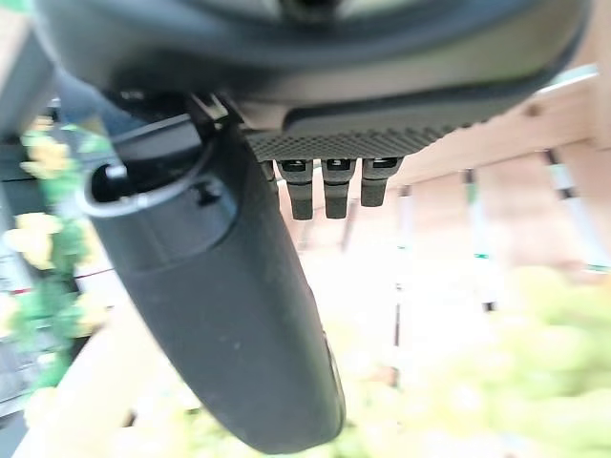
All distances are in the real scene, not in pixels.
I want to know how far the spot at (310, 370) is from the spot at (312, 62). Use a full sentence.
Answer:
The Euclidean distance from the spot at (310, 370) to the spot at (312, 62) measures 7.5 cm.
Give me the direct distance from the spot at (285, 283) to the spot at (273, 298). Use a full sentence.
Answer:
In the real scene, the spot at (285, 283) and the spot at (273, 298) are separated by 0.5 cm, point to point.
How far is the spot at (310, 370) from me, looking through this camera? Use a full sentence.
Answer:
The depth at the spot at (310, 370) is 8.2 cm.
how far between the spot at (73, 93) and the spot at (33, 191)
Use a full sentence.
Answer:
The distance of the spot at (73, 93) from the spot at (33, 191) is about 24.3 cm.
